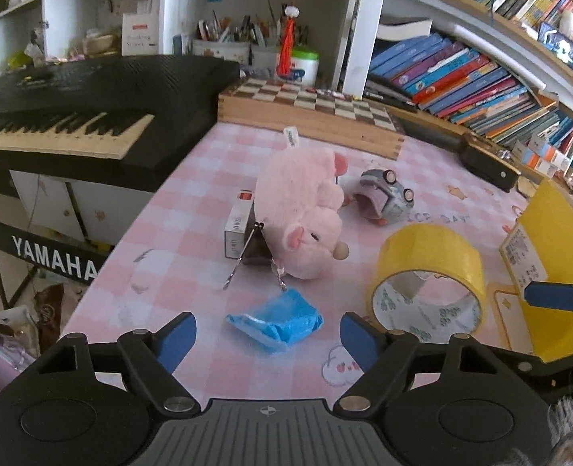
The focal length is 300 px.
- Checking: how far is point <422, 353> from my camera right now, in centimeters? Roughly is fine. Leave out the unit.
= 8
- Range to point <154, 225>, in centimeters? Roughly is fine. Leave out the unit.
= 25
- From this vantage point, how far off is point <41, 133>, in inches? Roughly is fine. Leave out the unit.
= 13
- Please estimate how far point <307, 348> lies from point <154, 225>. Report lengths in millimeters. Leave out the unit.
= 168
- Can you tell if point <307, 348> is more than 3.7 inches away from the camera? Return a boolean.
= true
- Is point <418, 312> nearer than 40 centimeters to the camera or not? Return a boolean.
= true
